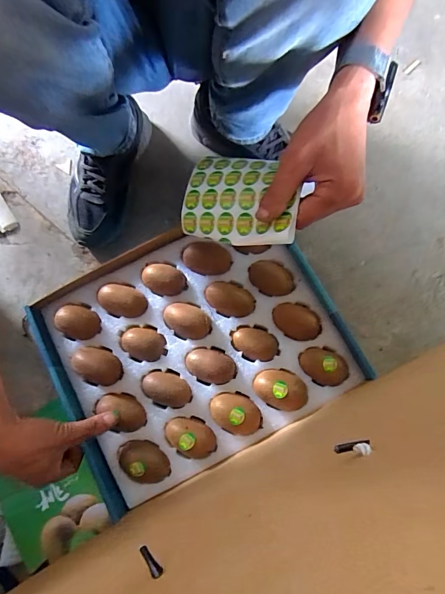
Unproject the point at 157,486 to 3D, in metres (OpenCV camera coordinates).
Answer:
(-0.084, 0.244, 0.474)

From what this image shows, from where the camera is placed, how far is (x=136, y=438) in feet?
1.597

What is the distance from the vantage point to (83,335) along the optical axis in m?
0.505

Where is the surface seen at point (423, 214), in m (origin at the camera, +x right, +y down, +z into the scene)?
(0.365, -0.149, 0.667)

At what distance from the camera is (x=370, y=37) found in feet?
1.073

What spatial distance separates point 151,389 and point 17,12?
406 millimetres

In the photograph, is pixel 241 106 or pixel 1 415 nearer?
pixel 1 415

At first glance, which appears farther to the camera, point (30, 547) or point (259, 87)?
point (30, 547)

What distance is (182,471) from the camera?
474 millimetres

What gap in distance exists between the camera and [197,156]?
72.7cm

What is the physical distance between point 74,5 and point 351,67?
233mm

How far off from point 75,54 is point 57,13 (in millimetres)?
51

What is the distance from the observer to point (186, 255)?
52.9 cm

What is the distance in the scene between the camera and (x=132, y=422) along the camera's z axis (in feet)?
1.595

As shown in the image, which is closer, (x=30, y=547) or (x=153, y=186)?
(x=30, y=547)

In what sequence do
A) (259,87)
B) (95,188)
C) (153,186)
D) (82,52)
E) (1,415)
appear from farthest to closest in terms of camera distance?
1. (153,186)
2. (95,188)
3. (259,87)
4. (1,415)
5. (82,52)

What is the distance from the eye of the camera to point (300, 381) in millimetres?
493

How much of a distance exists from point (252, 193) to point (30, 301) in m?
0.474

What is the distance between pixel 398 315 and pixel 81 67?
0.568 meters

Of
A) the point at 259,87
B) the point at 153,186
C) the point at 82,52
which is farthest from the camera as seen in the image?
the point at 153,186

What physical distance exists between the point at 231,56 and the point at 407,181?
1.508 feet

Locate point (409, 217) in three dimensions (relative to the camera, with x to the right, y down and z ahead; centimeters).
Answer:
(33.4, -14.1, 65.7)

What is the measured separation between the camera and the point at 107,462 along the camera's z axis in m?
0.477
